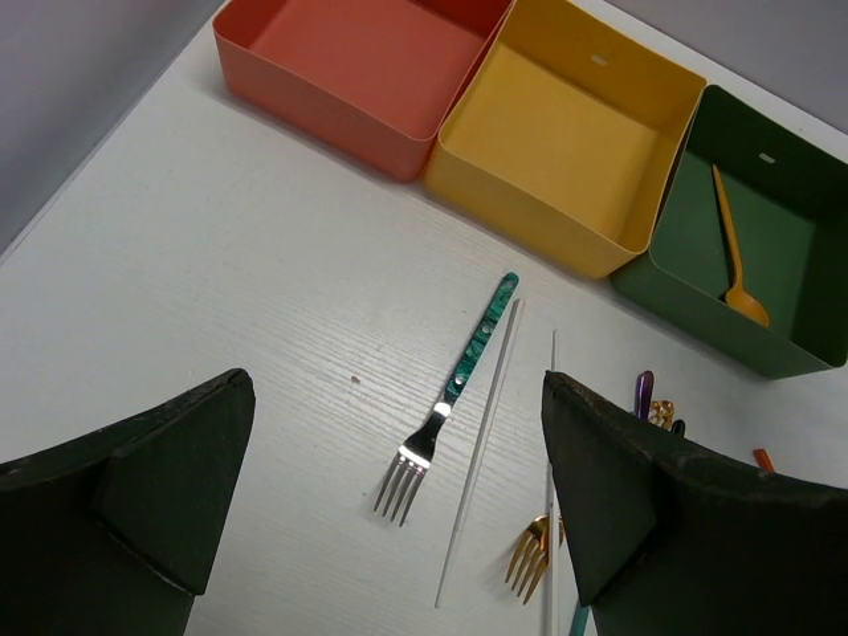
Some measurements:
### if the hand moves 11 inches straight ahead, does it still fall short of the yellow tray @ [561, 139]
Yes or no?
Yes

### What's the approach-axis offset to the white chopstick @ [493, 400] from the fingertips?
4.8 inches

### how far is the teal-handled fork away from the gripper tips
9.1 inches

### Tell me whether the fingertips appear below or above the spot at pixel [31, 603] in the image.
Above

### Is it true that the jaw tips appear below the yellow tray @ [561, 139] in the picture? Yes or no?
Yes

